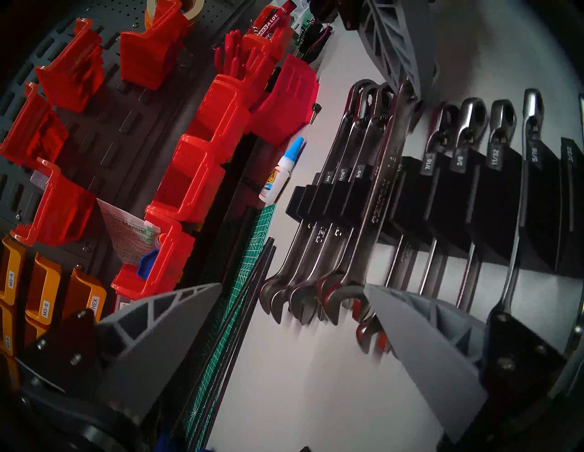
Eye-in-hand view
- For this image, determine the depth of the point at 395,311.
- Approximately 8.6 centimetres.
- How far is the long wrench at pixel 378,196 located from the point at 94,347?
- They're about 14.0 centimetres apart.
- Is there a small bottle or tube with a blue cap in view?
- Yes, one with a blue cap is lying on the white surface.
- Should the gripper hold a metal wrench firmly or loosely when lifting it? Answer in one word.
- Firmly
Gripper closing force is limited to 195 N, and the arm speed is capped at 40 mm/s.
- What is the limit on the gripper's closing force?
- The gripper's closing force is limited to 195 N.
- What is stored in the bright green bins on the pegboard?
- The bins on the pegboard aren't bright green; they are red and orange.
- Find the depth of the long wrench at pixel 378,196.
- The depth is 12.7 centimetres.
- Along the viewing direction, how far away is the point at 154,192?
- It's 40.7 centimetres away.
